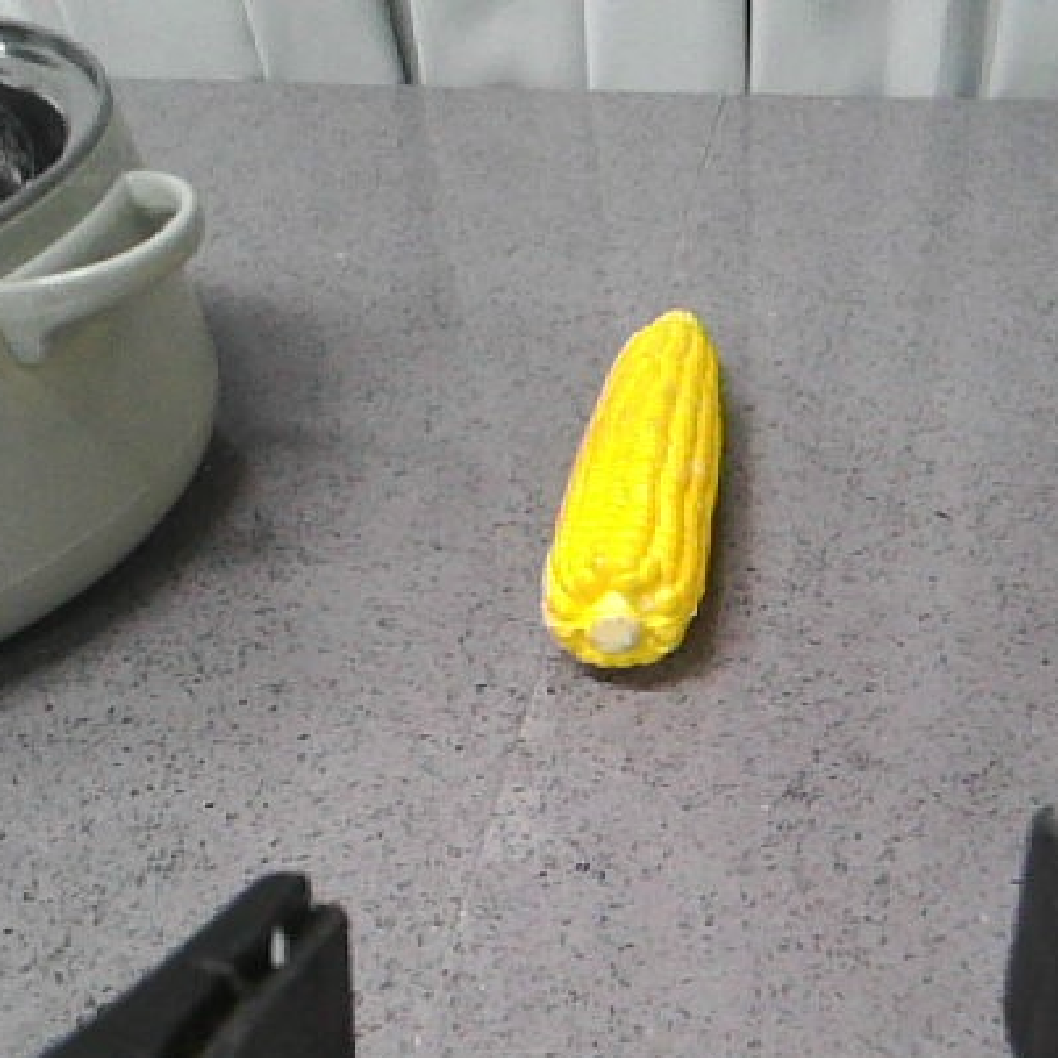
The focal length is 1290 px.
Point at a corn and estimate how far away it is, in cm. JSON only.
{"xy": [635, 525], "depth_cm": 38.0}
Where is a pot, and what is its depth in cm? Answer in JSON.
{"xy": [14, 356], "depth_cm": 36.2}
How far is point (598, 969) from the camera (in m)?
0.325
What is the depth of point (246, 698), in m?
0.400
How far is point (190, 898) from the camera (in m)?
0.347
